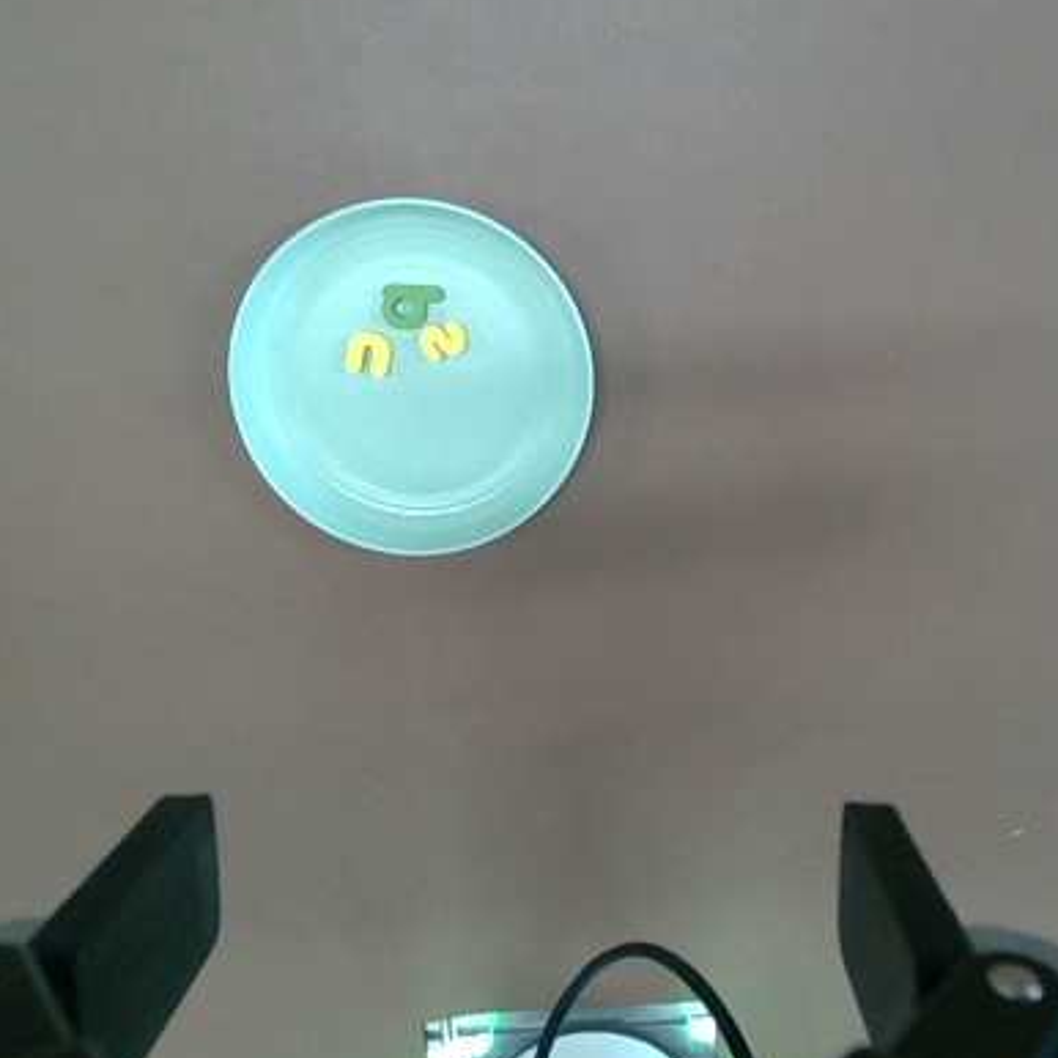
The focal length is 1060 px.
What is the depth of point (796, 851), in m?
0.69
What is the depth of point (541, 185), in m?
0.58
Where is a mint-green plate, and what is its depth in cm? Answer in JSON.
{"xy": [398, 450], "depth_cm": 61.3}
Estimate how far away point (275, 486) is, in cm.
59.4
